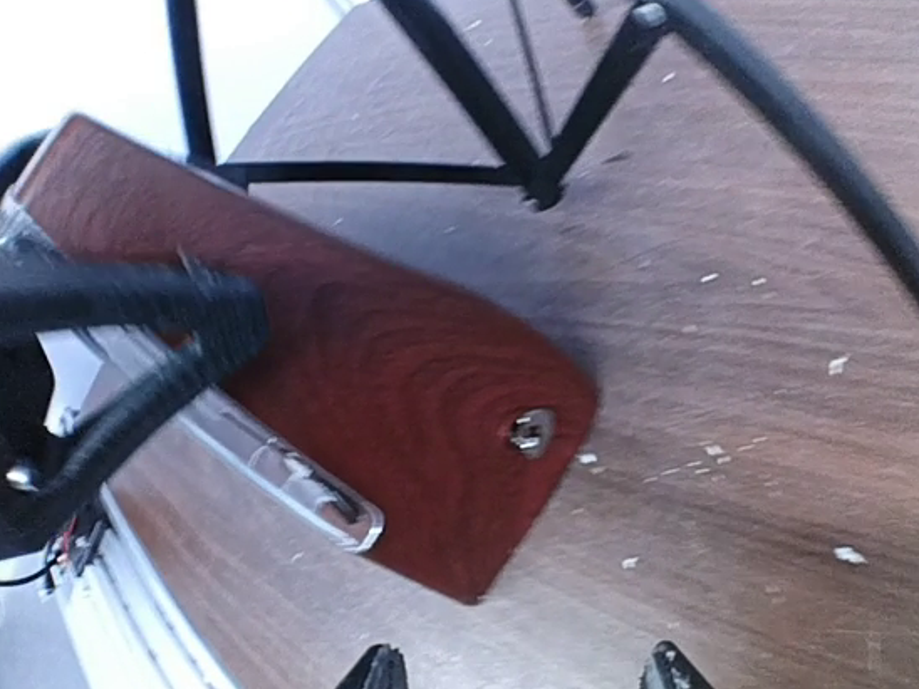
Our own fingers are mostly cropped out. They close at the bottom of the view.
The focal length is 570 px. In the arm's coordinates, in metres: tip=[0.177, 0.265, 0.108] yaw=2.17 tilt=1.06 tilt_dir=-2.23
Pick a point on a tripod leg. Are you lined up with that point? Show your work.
Tripod leg: at (582, 5)
Going straight down, the gripper lands at: (667, 670)
Gap right in the image ≈ 0.021 m (measured in the arm's xy plane; from this camera angle, the point appears left of the landing spot)
Gap up in the image ≈ 0.423 m
Image right, in the arm's axes = (cos(yaw), sin(yaw)) = (cos(2.17), sin(2.17)) = (-0.564, 0.826)
Image up, in the arm's axes = (-sin(yaw), cos(yaw)) = (-0.826, -0.564)
Move = gap right × image right + gap up × image up = 0.021 × (-0.564, 0.826) + 0.423 × (-0.826, -0.564) = (-0.361, -0.221) m
New position = tip + move = (0.177, 0.265) + (-0.361, -0.221) = (-0.184, 0.044) m
Distance to move = √((-0.361)² + (-0.221)²) = 0.423 m
Lined up (within 0.02 m)? 0.423 ≥ 0.02, so no
